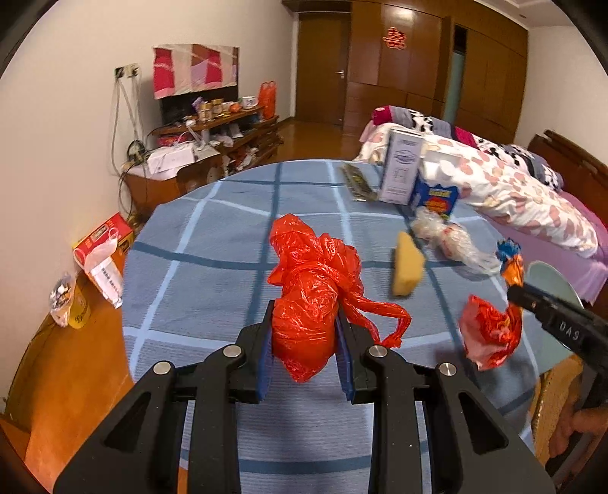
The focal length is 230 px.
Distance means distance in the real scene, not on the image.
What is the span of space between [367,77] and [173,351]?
3481 mm

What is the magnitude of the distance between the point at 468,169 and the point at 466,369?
32.18 inches

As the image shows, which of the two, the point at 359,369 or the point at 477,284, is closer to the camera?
the point at 359,369

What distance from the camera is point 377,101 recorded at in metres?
2.646

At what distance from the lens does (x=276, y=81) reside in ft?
8.886

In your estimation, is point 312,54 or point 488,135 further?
point 312,54

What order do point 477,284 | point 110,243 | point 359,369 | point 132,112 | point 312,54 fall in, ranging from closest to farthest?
point 359,369, point 477,284, point 110,243, point 132,112, point 312,54

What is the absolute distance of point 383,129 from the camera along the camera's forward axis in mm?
1253

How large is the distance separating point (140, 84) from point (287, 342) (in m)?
1.624

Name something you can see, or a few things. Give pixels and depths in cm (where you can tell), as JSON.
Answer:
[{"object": "crumpled red plastic bag", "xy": [312, 289], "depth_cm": 10.8}, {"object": "cluttered cabinet", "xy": [213, 141], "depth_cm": 125.8}, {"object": "white box", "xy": [403, 171], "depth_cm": 34.7}, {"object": "clear plastic bag", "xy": [452, 239]}, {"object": "blue checked tablecloth", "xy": [213, 243], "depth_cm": 27.8}]

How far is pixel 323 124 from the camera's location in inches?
138.71

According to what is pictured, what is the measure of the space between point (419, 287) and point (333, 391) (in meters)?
0.159

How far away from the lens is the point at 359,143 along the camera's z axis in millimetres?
2786

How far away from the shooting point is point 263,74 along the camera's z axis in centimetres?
231.3

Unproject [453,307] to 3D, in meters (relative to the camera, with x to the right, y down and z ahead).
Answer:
(0.172, 0.067, 0.224)

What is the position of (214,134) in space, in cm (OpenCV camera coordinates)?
(-58.7, -75.3, 132.1)

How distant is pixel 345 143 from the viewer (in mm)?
2758

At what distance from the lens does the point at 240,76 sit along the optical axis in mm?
1890
